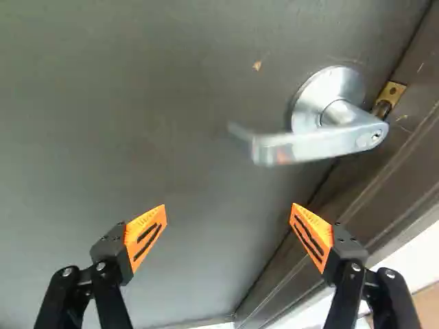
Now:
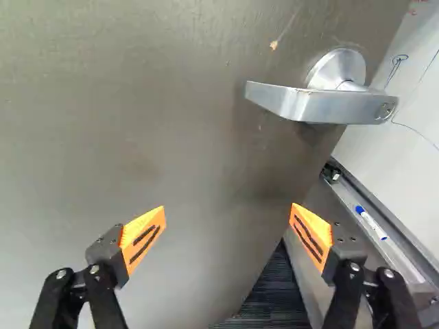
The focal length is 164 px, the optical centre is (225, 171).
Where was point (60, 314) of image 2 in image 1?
on the gripper
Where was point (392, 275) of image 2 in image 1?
on the gripper
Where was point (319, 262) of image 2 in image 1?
on the gripper
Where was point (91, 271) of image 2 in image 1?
on the gripper
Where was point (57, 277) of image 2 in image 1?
on the gripper
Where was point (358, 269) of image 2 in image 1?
on the gripper
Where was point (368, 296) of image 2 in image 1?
on the gripper
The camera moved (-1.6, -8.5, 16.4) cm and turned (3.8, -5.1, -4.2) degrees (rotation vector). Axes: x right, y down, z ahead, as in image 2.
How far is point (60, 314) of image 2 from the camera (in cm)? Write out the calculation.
Match in image 1: it moves with the camera, so can't triangulate
Depth by eye ≈ 7.8 cm
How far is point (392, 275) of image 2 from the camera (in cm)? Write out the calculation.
Match in image 1: it moves with the camera, so can't triangulate
Depth by eye ≈ 9.5 cm
